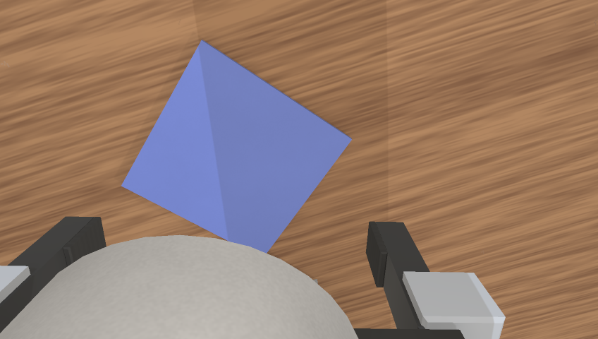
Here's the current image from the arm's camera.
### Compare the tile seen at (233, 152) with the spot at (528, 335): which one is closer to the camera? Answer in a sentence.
In the depth comparison of the tile seen at (233, 152) and the spot at (528, 335), the closer one is the tile seen at (233, 152).

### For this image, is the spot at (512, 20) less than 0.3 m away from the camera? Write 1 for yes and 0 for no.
1

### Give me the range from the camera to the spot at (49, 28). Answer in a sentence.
From the viewpoint of this photo, the spot at (49, 28) is 0.189 m away.

